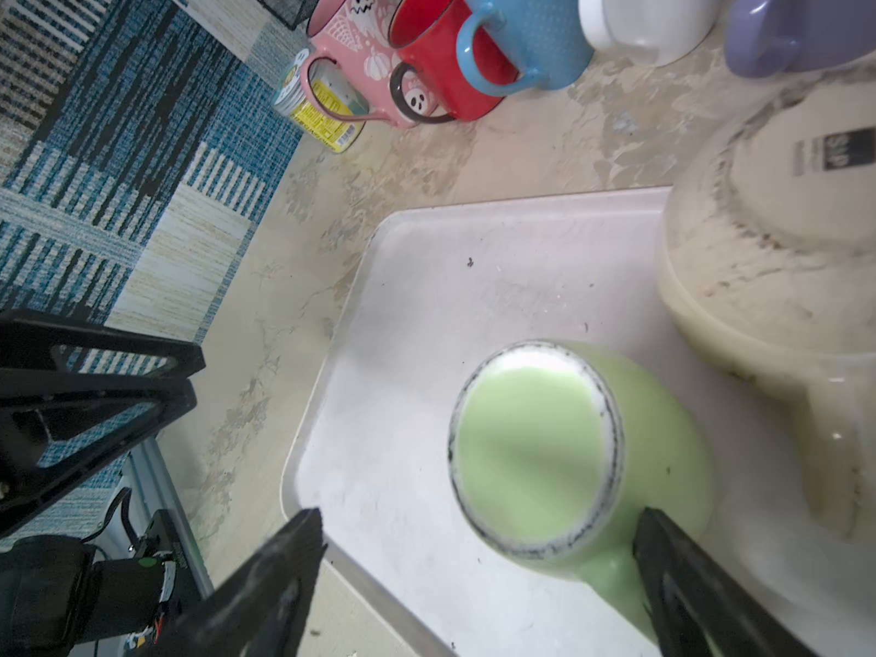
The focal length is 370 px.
Input: If I widen the canvas only on the side opposite where the purple mug at pixel (783, 35) lies relative to the gripper, do I extend the right or left edge?
Output: left
Input: Splitting the photo into two halves along a vertical line through the gripper, is the purple mug at pixel (783, 35) found in the right or left part?
Output: right
